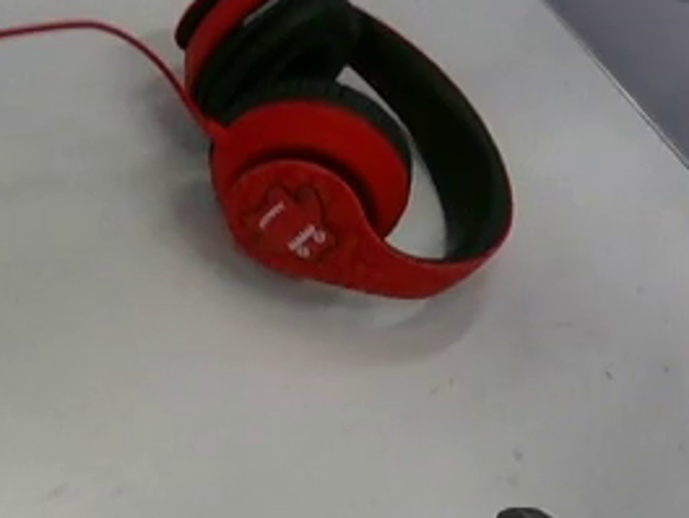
The camera depth at the point at (310, 396) is 45.0 cm.
The point at (451, 269) is at a depth of 48.5 cm.
The point at (310, 396) and the point at (386, 193) are 9.3 cm apart.
The point at (386, 193) sits 44.4 cm from the camera.
The 3D distance between the point at (55, 248) and the point at (217, 9) comes to 13.1 cm.
The point at (529, 454) has a depth from the camera of 50.3 cm.
